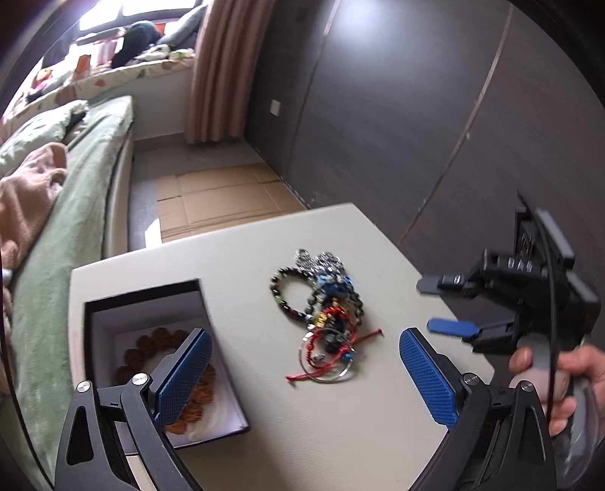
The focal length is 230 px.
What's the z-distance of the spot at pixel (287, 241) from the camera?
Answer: Looking through the camera, the spot at pixel (287, 241) is about 293 mm away.
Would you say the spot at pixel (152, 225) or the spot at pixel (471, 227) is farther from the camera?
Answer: Ranking the spot at pixel (152, 225) and the spot at pixel (471, 227) by depth, the farther comes out as the spot at pixel (152, 225).
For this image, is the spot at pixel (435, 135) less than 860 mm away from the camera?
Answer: Yes.
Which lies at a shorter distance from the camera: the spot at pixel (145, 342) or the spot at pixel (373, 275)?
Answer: Looking at the spot at pixel (145, 342) and the spot at pixel (373, 275), the camera sits closer to the spot at pixel (145, 342).
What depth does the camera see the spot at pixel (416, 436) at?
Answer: The spot at pixel (416, 436) sits 159 mm from the camera.
